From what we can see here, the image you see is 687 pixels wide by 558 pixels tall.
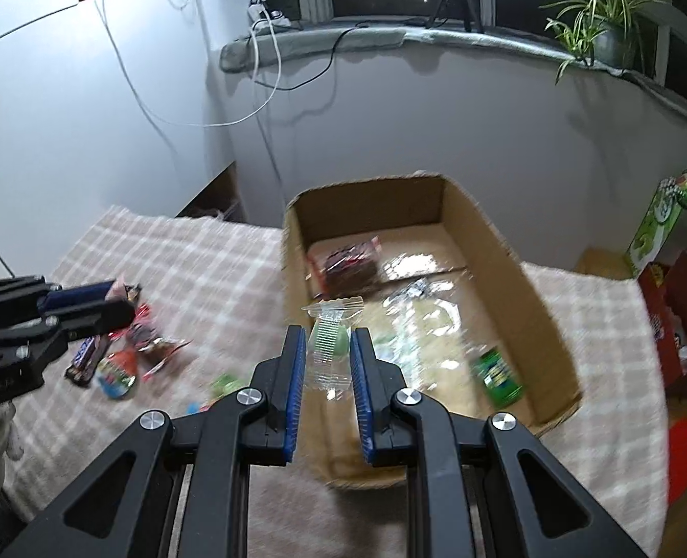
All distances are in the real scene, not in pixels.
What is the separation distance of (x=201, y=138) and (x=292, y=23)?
0.410 meters

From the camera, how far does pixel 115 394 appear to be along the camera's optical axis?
0.213 metres

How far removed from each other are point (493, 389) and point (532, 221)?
59.3cm

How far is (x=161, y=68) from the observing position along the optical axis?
0.453 metres

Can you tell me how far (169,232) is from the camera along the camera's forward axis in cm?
37.1

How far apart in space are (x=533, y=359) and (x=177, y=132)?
72.4cm

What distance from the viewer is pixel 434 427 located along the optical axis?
0.069 meters

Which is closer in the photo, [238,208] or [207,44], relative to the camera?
[207,44]

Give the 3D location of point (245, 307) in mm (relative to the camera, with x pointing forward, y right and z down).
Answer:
(288, -93, 28)

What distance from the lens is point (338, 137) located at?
652 millimetres

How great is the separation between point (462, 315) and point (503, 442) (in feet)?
0.685

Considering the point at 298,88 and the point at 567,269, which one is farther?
the point at 567,269

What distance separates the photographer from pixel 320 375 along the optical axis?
0.399 feet

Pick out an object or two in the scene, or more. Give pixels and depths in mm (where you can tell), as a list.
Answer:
- open cardboard box (543,314): 188 mm
- wall (41,113)
- potted plant (598,31)
- green carton (662,225)

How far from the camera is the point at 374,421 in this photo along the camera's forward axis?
2.99 inches

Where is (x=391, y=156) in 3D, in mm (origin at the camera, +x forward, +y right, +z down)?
(648, 108, -267)

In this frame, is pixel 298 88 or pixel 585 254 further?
pixel 585 254

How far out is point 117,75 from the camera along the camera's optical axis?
0.364 metres
